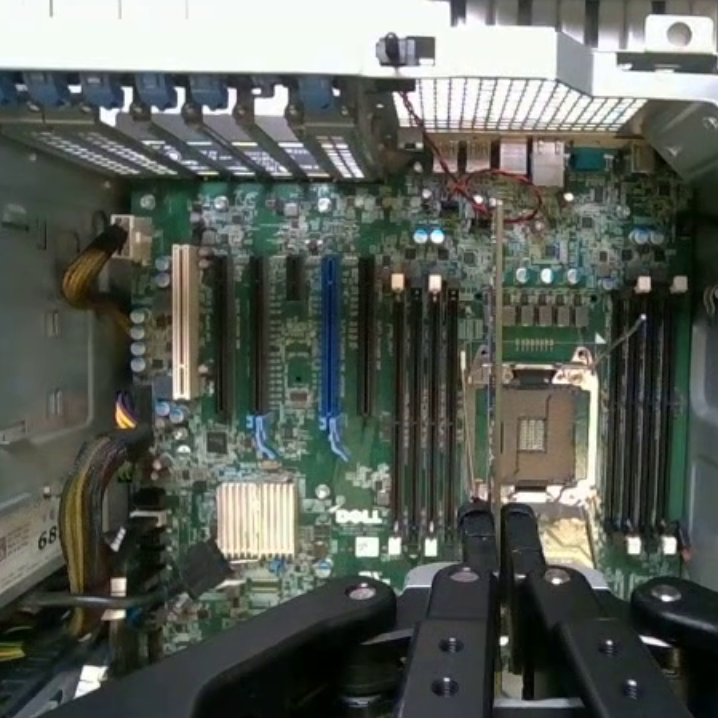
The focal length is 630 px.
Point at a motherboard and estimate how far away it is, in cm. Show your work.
Location: (365, 359)
Opposite edges: (154, 418), (686, 376)
Size in pixels = sqrt((686 - 154)^2 + (418 - 376)^2) = 534 px
True size: about 30.7 cm
Depth = focal length * true size / size in pixels = 630 * 30.7 / 534 = 36.2 cm
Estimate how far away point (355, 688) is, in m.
0.097
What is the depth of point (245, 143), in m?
0.279
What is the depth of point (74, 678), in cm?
31.6
